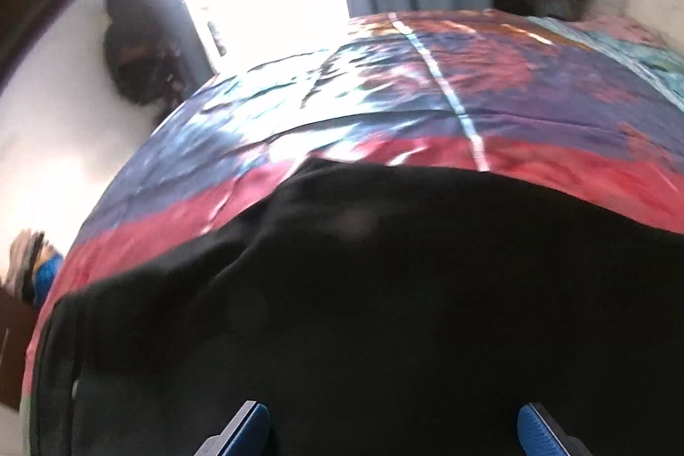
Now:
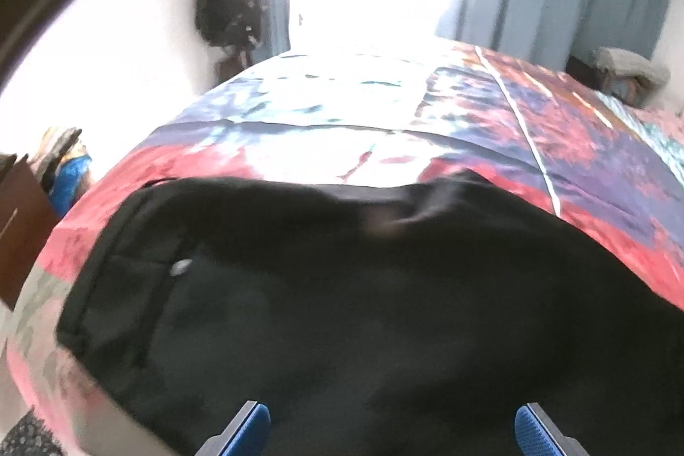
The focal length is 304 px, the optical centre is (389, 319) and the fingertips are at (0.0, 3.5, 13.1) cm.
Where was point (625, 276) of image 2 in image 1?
[598, 217]
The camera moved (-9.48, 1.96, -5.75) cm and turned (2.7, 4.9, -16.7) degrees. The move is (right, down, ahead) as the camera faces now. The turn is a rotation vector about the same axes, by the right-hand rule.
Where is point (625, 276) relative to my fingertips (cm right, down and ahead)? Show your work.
Match in image 1: (598, 217)
Lens distortion: too large to triangulate
Depth ≈ 20.2 cm
Right of the camera ≈ 20.3 cm
Down from the camera ≈ -3.7 cm
Offset = (right, down, depth) - fingertips = (20.3, -3.7, 20.2) - (0.0, 3.5, 13.1) = (20.3, -7.2, 7.1) cm
Between the fingers? no
